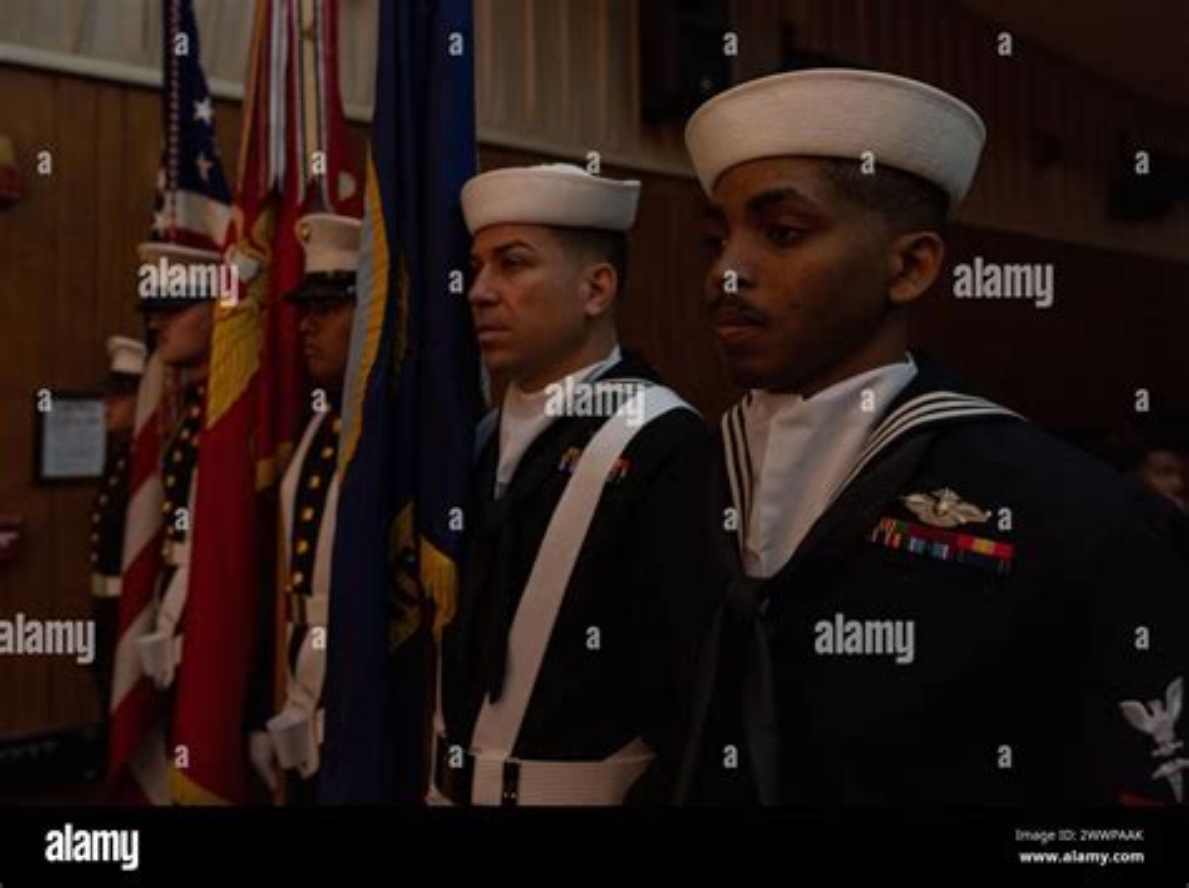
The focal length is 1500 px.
In this picture, how far from the camera is the point at x=761, y=264, in feet? Answer in JSON. -> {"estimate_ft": 4.3}
Guess how far the point at x=525, y=533 is from the lens. Answer in feet. Answer in JSON. -> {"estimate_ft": 5.2}
What's the distance to the silver warfare insignia pin at x=944, y=507 from the camera position, in feet? Answer in JSON. -> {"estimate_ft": 4.2}
distance from camera to the point at x=442, y=169, in feet? Answer in JSON. -> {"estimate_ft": 5.6}
What distance separates the white sailor hat at x=839, y=126 from the silver warfare insignia pin at x=944, y=507, in feet? Answer in JSON. -> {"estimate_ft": 1.1}
Measure the straight-line distance from the point at x=442, y=169 to the point at x=1142, y=3. Answer in feet. Answer in JSON. -> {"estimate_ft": 2.5}
the camera and the white sailor hat at x=839, y=126 less than 6 feet apart? Answer in JSON. -> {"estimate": true}
